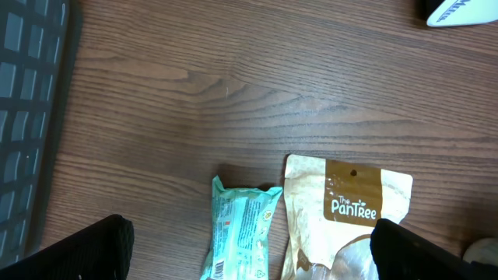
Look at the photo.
### If the picture were mirrored vertically, on which side of the teal packet at pixel [243, 206] would the PanTree pouch at pixel [341, 194] show up, left or right?
right

### Placing cropped thumbnails of the PanTree pouch at pixel [341, 194] and the teal packet at pixel [243, 206] side by side in their original left-to-right order, which would be at the right end, the teal packet at pixel [243, 206] or the PanTree pouch at pixel [341, 194]?
the PanTree pouch

